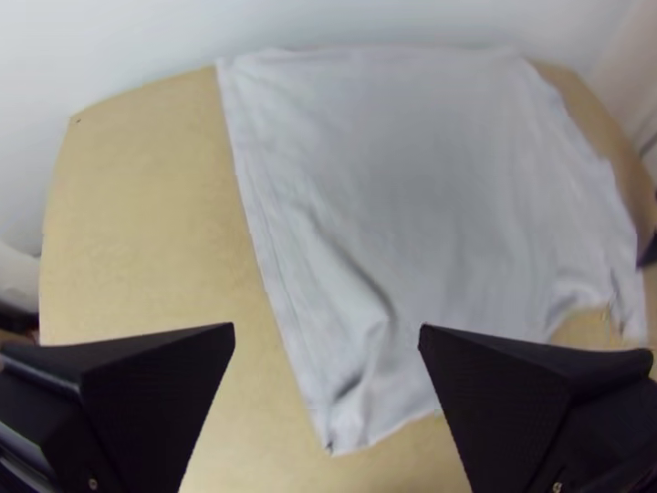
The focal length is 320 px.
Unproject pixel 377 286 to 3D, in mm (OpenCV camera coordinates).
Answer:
(46, 37, 295)

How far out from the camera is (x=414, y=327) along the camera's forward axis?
28.1 cm

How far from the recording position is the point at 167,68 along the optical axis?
40.0 cm

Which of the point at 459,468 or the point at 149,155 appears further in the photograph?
the point at 149,155

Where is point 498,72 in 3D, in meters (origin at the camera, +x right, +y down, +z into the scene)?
(0.348, -0.357, 0.504)

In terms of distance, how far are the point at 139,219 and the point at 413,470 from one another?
375mm

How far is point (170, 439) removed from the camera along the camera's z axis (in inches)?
2.35

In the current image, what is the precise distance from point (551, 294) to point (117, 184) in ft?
1.78

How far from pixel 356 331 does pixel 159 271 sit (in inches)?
7.84

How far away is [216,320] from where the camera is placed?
267 millimetres

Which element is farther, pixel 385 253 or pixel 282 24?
pixel 282 24

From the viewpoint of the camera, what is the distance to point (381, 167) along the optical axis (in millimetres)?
356

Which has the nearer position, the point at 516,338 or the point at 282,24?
the point at 516,338

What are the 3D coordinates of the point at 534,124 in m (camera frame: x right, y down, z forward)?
(0.367, -0.219, 0.445)

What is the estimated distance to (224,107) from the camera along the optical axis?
1.239 feet

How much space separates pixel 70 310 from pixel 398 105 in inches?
19.23

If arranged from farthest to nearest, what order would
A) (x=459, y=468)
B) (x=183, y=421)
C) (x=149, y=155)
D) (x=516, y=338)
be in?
1. (x=149, y=155)
2. (x=516, y=338)
3. (x=459, y=468)
4. (x=183, y=421)

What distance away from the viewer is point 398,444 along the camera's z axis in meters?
0.23

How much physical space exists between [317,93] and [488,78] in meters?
0.35

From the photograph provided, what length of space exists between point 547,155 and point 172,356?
55.6cm

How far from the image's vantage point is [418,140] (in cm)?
38.2

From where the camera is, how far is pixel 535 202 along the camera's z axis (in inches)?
14.36

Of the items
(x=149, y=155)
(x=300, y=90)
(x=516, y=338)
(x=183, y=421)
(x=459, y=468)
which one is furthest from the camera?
(x=300, y=90)
